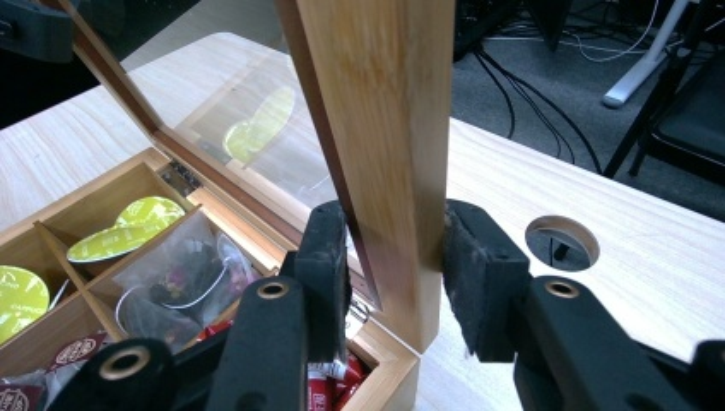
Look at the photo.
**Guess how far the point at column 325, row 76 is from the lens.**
0.066 metres.

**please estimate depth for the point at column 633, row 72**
1.450 metres.

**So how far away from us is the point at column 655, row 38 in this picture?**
1.454 metres.

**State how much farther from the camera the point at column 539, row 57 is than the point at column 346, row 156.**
1.556 metres.

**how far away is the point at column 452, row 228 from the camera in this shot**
0.090 metres.

